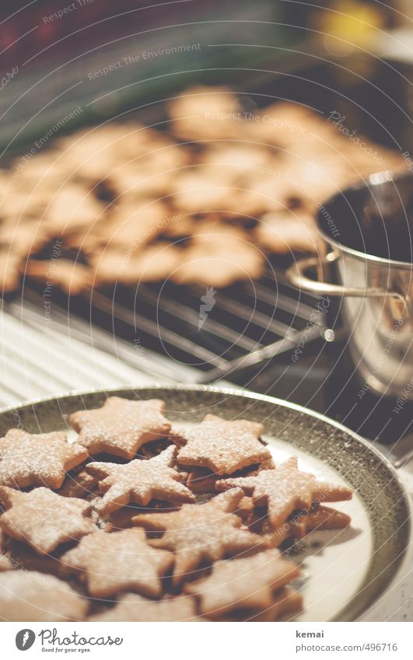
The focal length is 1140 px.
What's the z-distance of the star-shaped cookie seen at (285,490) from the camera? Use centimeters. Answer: 54.7 cm
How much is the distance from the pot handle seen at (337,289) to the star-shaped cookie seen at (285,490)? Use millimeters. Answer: 133 mm
